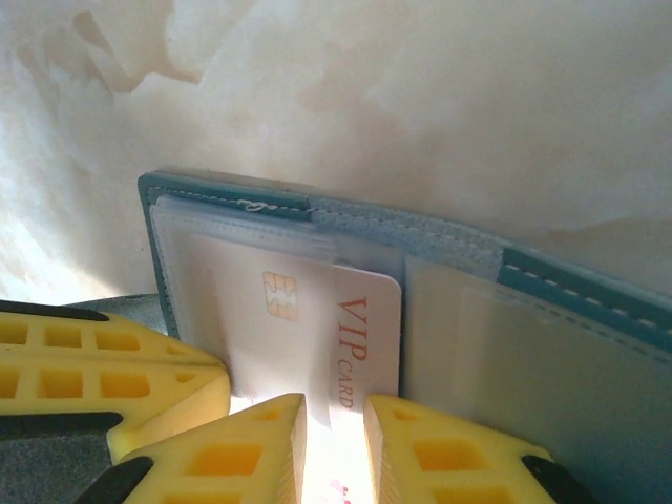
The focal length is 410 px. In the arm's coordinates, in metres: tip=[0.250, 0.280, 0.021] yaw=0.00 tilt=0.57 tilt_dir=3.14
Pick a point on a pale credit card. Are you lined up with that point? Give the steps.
Pale credit card: pixel (307, 326)
Where the gripper would land: (343, 407)
Gap right in the image ≈ -0.010 m
Gap up in the image ≈ 0.019 m
Image right, in the arm's axes = (cos(yaw), sin(yaw)) = (cos(0.00), sin(0.00)) = (1.000, 0.000)
Image up, in the arm's axes = (-sin(yaw), cos(yaw)) = (0.000, 1.000)
Move = gap right × image right + gap up × image up = -0.010 × (1.000, 0.000) + 0.019 × (0.000, 1.000) = (-0.010, 0.019) m
Goal = tip + move = (0.250, 0.280) + (-0.010, 0.019) = (0.240, 0.299) m
Distance to move = √((-0.010)² + 0.019²) = 0.021 m
Lined up (within 0.02 m)? 0.021 ≥ 0.02, so no
